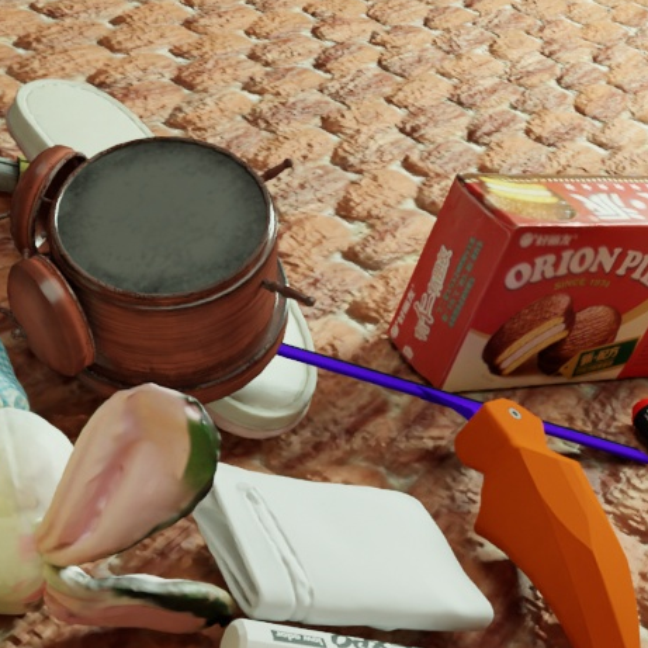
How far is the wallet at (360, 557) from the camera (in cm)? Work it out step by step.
Opposite edges: (203, 539), (472, 581)
Physical size ≈ 11.6 cm
Size in the image = sqrt((472 - 203)^2 + (581 - 539)^2) = 272 px
Focal length ≈ 1290 px
Distance = focal length * physical size / size in the image = 1290 * 11.6 / 272 = 55.0 cm
